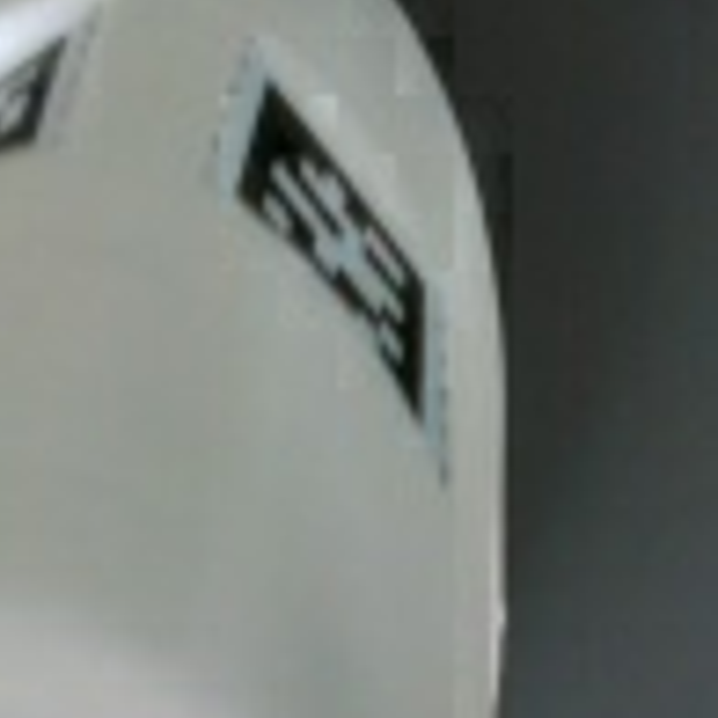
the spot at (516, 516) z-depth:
167 mm.
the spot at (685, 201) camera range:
160 mm.
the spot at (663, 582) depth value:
170 mm.
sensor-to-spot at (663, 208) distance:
160 mm.
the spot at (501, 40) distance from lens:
156 mm.
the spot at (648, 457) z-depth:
167 mm.
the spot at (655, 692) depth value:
173 mm.
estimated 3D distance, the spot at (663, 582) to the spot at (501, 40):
52 mm.
